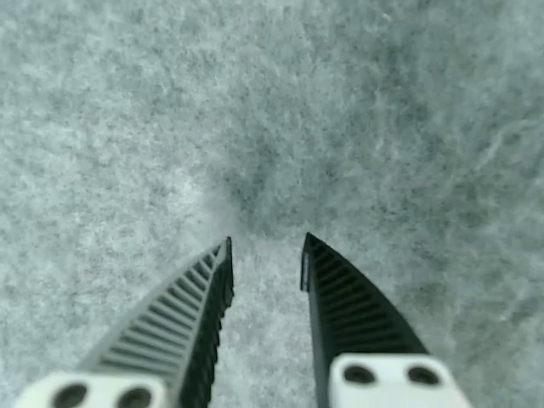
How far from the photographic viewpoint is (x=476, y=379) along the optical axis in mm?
142

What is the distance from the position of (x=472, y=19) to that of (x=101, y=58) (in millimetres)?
102

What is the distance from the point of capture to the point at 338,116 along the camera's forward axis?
0.372 feet

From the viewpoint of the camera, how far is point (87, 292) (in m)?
0.13

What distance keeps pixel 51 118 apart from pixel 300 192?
0.07m

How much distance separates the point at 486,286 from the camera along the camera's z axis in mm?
132

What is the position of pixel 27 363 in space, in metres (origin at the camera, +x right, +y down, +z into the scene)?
(-0.083, 0.058, 0.136)

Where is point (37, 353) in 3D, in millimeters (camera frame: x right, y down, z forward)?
(-78, 53, 134)

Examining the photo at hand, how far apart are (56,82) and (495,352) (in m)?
0.17

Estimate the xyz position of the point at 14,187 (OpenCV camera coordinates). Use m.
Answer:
(-0.073, -0.003, 0.115)

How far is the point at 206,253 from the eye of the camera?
0.372 feet

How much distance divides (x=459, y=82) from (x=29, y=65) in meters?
0.12

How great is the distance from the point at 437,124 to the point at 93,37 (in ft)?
0.33

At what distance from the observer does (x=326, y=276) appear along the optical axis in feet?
0.33

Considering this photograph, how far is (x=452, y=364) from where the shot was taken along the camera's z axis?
5.54 inches

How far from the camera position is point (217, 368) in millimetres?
139

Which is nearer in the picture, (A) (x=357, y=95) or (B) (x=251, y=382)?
(A) (x=357, y=95)

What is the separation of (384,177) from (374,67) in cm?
3.2

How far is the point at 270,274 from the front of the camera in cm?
12.8

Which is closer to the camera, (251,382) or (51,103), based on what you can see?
(51,103)
